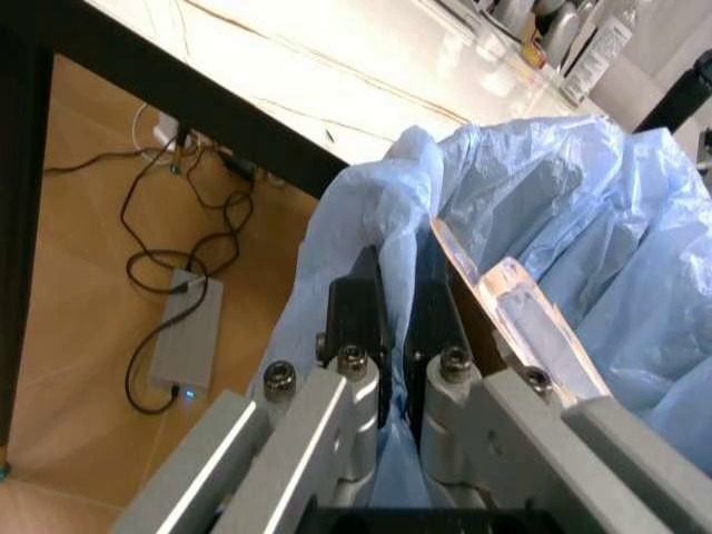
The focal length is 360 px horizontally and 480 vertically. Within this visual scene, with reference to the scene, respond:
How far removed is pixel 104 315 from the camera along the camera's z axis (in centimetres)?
88.7

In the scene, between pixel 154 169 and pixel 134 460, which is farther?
pixel 154 169

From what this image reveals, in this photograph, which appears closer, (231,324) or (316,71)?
(316,71)

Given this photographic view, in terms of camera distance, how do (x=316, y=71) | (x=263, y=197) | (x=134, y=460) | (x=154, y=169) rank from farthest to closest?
(x=263, y=197), (x=154, y=169), (x=134, y=460), (x=316, y=71)

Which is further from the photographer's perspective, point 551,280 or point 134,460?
point 134,460

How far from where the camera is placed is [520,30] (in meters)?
1.00

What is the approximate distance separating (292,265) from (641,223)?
3.638 feet

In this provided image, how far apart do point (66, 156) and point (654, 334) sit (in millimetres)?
1343

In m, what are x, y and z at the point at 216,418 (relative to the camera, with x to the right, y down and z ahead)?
(-0.029, 0.024, 0.076)

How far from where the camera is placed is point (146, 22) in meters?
0.24

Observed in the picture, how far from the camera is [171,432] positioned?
83.3 centimetres

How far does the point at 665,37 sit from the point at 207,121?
2.23m

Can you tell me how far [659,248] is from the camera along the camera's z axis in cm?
19.8

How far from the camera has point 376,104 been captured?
33.5 centimetres

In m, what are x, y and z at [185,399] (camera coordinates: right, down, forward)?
(-0.415, 0.243, 0.880)

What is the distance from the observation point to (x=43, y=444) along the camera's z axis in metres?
0.72

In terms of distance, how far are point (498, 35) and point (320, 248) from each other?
0.83m

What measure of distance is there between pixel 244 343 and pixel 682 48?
6.805ft

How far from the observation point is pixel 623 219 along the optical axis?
20.3cm

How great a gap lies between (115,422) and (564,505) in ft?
3.12

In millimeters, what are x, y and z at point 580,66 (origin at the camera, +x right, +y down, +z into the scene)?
(504, -337, 797)

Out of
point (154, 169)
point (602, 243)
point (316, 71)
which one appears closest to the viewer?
point (602, 243)

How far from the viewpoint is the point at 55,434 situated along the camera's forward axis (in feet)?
2.40
